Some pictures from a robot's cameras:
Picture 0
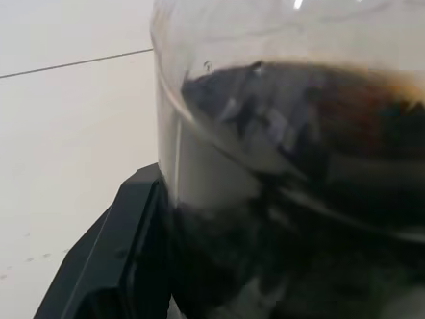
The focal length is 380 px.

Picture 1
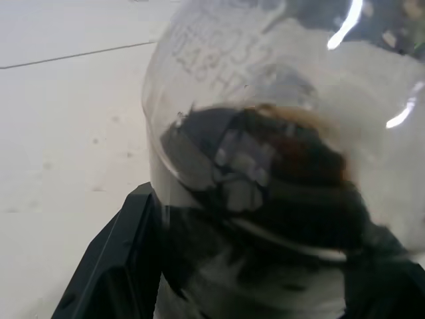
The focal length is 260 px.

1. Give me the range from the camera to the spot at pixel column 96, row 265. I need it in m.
0.061
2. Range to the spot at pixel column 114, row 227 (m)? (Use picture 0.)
0.072
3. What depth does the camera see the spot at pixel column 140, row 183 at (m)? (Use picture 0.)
0.081
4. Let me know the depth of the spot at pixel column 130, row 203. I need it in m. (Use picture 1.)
0.075
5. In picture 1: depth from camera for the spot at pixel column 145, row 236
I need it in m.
0.068
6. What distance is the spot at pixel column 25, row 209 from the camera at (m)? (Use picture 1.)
0.137
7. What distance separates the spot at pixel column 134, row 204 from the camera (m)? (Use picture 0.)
0.075
